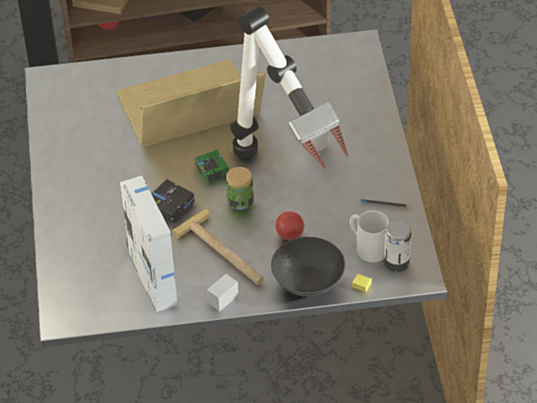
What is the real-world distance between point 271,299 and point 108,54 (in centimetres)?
159.7

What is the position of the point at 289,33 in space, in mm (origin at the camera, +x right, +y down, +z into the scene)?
(71, -581, 5958)

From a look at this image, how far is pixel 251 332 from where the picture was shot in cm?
545.7

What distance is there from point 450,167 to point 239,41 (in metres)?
1.43

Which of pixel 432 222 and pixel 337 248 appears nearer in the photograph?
pixel 337 248

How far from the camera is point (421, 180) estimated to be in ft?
17.18

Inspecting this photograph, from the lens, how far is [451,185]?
15.540ft

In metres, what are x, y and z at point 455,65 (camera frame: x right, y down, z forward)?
(0.486, -0.352, 4.489)

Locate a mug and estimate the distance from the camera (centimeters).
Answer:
(370,235), 439.1 centimeters

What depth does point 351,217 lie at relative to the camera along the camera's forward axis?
446.8 cm

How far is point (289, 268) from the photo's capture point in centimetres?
444.6

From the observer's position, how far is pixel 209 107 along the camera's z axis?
15.437ft

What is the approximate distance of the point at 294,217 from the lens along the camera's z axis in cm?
448.6

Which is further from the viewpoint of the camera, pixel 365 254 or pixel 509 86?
pixel 509 86

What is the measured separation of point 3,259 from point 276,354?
98.9 centimetres

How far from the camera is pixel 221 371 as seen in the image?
5.36m

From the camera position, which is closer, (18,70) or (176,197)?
(176,197)

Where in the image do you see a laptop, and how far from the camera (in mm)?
(186, 106), 4650 mm

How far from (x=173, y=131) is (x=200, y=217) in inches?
12.52
